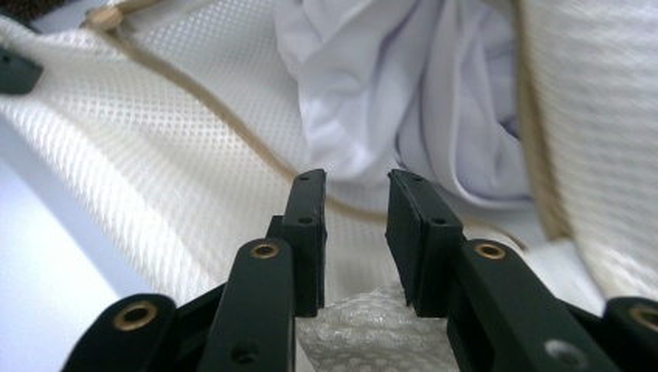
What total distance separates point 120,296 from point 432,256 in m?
0.157

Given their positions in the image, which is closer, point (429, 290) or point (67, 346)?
point (429, 290)

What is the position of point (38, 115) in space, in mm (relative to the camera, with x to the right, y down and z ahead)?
(-126, -31, 145)

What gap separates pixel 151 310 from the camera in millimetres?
57

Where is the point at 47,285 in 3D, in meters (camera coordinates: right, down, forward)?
(-0.135, 0.048, 0.161)

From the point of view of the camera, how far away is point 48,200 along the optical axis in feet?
0.586

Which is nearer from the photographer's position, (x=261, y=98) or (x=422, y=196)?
(x=422, y=196)

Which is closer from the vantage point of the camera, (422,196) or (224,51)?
(422,196)

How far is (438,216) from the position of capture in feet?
0.252

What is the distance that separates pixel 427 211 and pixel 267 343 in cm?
4.7

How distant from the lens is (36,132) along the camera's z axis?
142 millimetres

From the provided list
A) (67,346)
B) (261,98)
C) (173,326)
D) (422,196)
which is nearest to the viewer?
(173,326)

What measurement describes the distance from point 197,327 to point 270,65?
0.615ft

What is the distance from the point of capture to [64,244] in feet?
0.558

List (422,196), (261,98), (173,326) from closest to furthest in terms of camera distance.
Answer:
(173,326), (422,196), (261,98)

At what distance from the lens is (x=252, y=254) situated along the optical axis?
6.8 centimetres

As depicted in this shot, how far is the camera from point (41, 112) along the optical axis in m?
0.146

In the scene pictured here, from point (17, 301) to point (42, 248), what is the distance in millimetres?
25

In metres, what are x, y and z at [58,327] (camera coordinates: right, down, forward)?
(-0.124, 0.066, 0.154)

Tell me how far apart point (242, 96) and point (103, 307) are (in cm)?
13.4

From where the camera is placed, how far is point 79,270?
0.166 m

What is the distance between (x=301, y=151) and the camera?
0.200m
